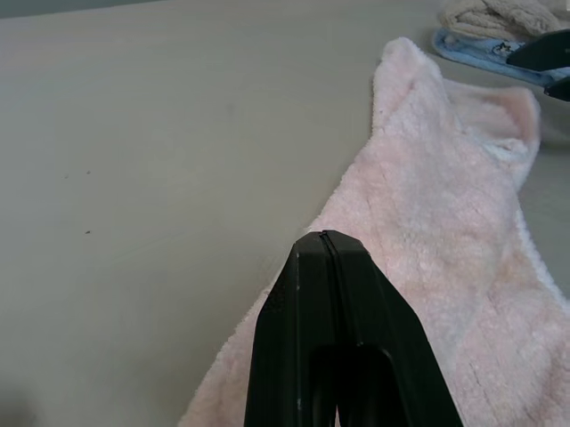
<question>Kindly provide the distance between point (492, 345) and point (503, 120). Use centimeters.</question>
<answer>Looks like 22.4 cm.</answer>
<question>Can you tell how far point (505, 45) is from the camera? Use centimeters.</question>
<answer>Roughly 37.1 cm.</answer>
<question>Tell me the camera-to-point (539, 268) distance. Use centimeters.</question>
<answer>About 19.0 cm.</answer>
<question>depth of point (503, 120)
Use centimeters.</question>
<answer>That's 29.7 cm.</answer>
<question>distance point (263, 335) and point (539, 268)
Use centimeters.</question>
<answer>I get 19.1 cm.</answer>
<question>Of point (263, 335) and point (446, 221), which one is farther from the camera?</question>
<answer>Point (446, 221), I'd say.</answer>
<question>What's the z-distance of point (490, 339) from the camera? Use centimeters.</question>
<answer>Around 15.0 cm.</answer>
